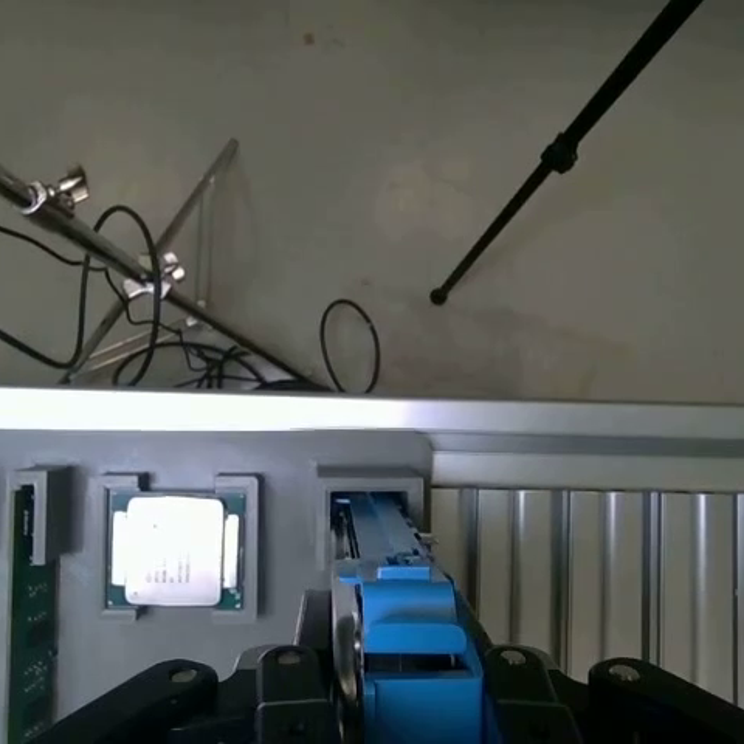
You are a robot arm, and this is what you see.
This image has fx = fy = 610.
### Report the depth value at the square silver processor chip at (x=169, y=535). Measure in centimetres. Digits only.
23.7

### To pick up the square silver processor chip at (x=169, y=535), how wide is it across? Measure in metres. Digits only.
0.043

